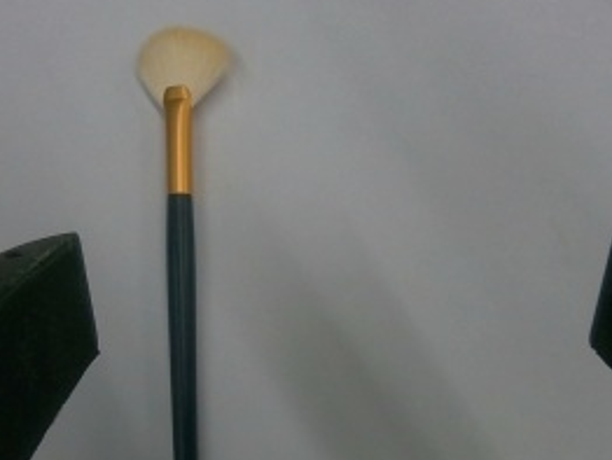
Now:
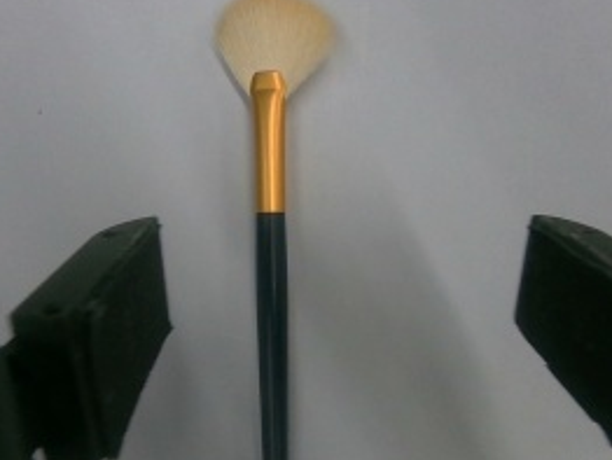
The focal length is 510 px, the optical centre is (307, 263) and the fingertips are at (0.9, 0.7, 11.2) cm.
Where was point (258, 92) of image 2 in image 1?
[169, 103]
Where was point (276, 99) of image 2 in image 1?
[184, 107]
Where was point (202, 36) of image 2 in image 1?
[125, 65]
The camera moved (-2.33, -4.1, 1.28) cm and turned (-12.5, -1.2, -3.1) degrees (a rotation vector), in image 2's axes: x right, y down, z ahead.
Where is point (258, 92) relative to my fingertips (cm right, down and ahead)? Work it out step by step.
Same point in image 1: (169, 103)
Lens distortion: small
Corrected for the turn = (169, 103) rotated by (12.5, 1.2, 3.1) degrees = (180, -37)
Parallax in y = -37 - 92 = -129 px
Pixels from centre = -37 - 263 = -300 px
Depth = (focal length × move down - pixels from centre × move ahead) / parallax = (510 × (-4.1) - (-300) × 1.28) / (-129) = (-2091 - (-384)) / (-129) = -1707 / (-129) = 13.2 cm
Right of the camera = (x - centre x) × depth / focal length = (258 - 307) × 13.2 / 510 = -1.3 cm
Down from the camera = (y - centre y) × depth / focal length = (92 - 263) × 13.2 / 510 = -4.4 cm
Offset = (right, down, depth) - fingertips = (-1.3, -4.4, 13.2) - (0.9, 0.7, 11.2) = (-2.2, -5.1, 2.0) cm
Is that point where the fingertips would close? no
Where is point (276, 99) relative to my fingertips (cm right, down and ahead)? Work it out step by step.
Same point in image 1: (184, 107)
Lens distortion: small
Corrected for the turn = (184, 107) rotated by (12.5, 1.2, 3.1) degrees = (196, -32)
Parallax in y = -32 - 99 = -131 px
Pixels from centre = -32 - 263 = -295 px
Depth = (focal length × move down - pixels from centre × move ahead) / parallax = (510 × (-4.1) - (-295) × 1.28) / (-131) = (-2091 - (-377.6)) / (-131) = -1713.4 / (-131) = 13.1 cm
Right of the camera = (x - centre x) × depth / focal length = (276 - 307) × 13.1 / 510 = -0.8 cm
Down from the camera = (y - centre y) × depth / focal length = (99 - 263) × 13.1 / 510 = -4.2 cm
Offset = (right, down, depth) - fingertips = (-0.8, -4.2, 13.1) - (0.9, 0.7, 11.2) = (-1.7, -4.9, 1.9) cm
Is that point where the fingertips would close? no
